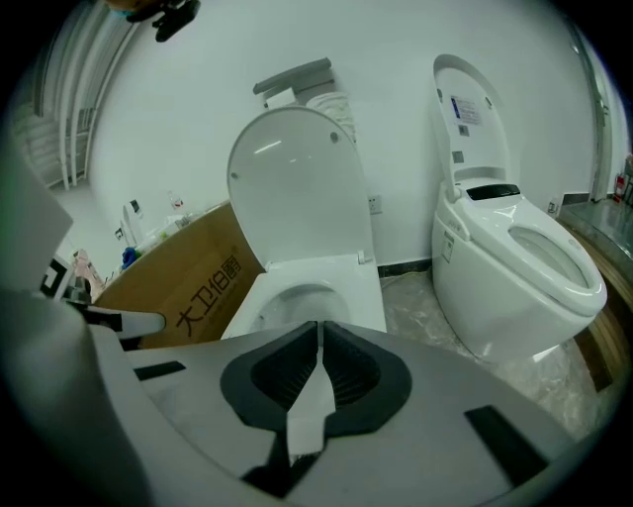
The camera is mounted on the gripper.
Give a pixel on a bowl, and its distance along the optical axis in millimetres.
(297, 297), 473 mm
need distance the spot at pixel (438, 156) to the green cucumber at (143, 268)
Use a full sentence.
I'd need a view that shows the green cucumber, and this one doesn't.
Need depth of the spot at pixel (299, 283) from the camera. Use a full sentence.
The spot at pixel (299, 283) appears at a camera distance of 392 mm.
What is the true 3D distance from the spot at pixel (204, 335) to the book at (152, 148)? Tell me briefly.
I can't see the book here.
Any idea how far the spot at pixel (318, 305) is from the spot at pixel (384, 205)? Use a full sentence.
The actual distance between the spot at pixel (318, 305) and the spot at pixel (384, 205) is close to 505 mm.
